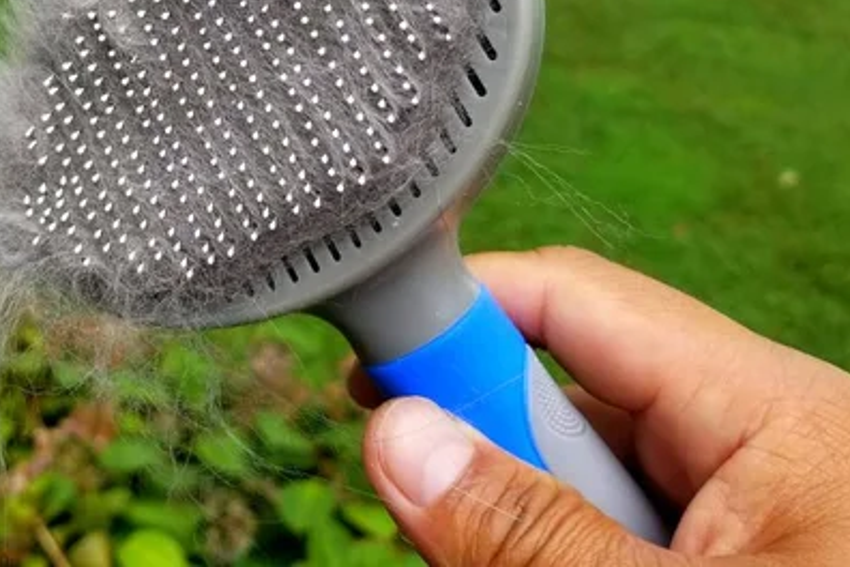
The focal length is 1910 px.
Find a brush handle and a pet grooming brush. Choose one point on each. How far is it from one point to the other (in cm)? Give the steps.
Brush handle: at (518, 409), depth ≈ 34.9 cm
Pet grooming brush: at (273, 97), depth ≈ 32.3 cm
Difference across the image ≈ 7.3 cm
Depth difference = 34.9 - 32.3 = 2.6 cm
Total distance = sqrt(difference across the image^2 + depth difference^2) = sqrt(7.3^2 + 2.6^2) = 7.7 cm
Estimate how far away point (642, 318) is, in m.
0.402
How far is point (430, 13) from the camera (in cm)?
31.9
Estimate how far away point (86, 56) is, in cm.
33.0
